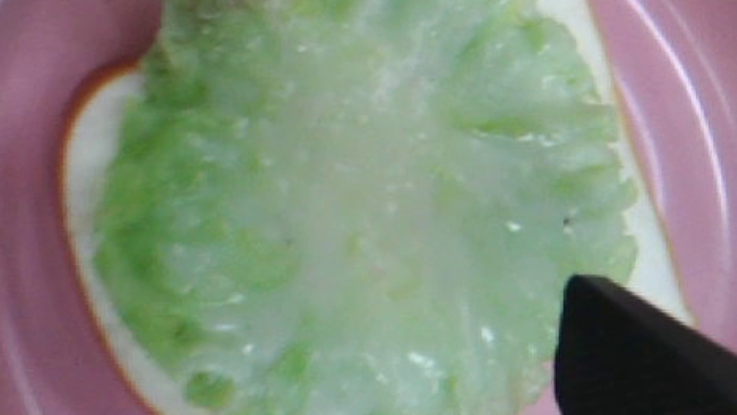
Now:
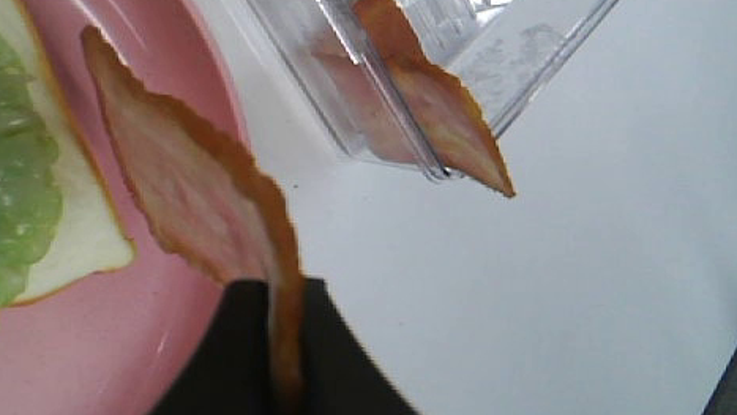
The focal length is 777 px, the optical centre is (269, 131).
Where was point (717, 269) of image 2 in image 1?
out of view
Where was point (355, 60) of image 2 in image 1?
out of view
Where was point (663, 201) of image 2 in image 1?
out of view
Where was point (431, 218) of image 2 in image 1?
out of view
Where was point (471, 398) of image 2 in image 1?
out of view
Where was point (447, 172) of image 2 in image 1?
out of view
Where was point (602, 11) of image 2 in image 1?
out of view
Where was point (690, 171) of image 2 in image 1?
out of view
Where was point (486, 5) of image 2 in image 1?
out of view
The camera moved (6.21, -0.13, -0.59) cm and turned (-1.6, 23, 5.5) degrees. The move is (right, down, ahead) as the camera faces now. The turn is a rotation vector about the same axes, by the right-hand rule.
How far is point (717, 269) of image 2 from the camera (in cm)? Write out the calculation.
In image 1: out of view, so can't triangulate
Estimated depth ≈ 42.9 cm
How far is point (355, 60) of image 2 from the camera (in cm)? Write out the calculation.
In image 1: out of view, so can't triangulate
Estimated depth ≈ 24.0 cm
